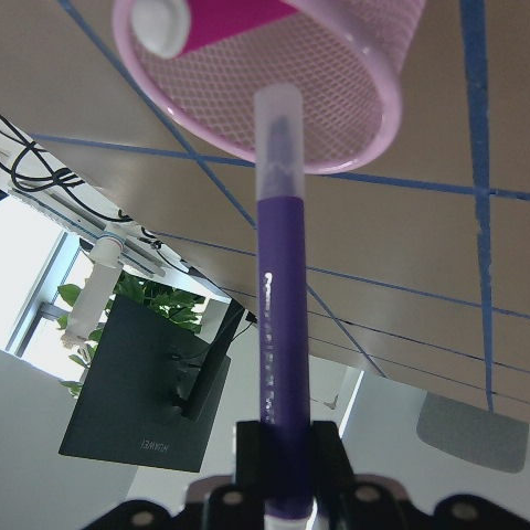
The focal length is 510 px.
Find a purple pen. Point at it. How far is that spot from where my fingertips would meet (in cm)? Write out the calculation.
Where the fingertips would meet: at (285, 450), depth ≈ 16.0 cm
Purple pen: at (278, 102), depth ≈ 15.8 cm
Forward = object depth − fingertip depth = 15.8 − 16.0 = -0.2 cm
Right of the fingertips ≈ -0.2 cm
Down from the fingertips ≈ -10.8 cm
Total distance = √(forward² + right² + down²) = √((-0.2)² + (-0.2)² + (-10.8)²) = 10.8 cm
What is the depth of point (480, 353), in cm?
71.5
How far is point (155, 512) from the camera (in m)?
0.105
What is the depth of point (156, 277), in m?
1.604
